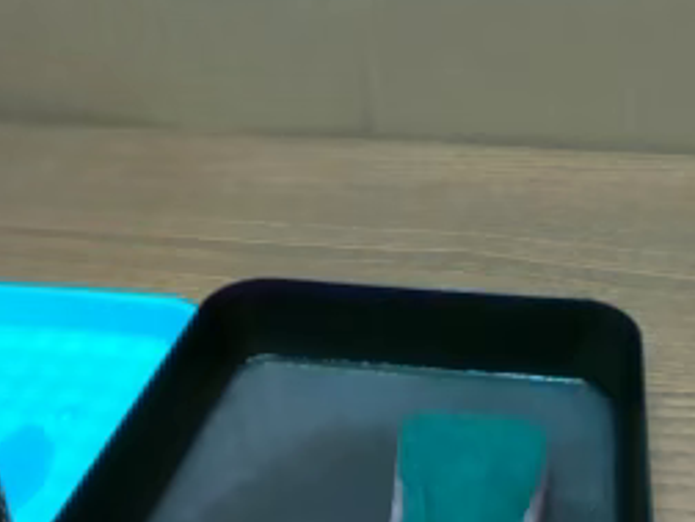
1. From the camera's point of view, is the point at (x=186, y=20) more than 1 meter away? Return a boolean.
False
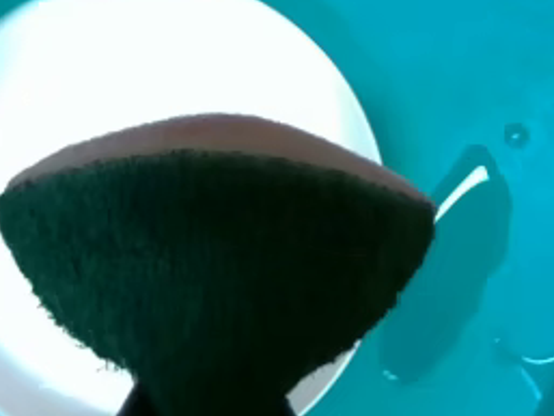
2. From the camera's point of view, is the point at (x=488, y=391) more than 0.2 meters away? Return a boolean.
True
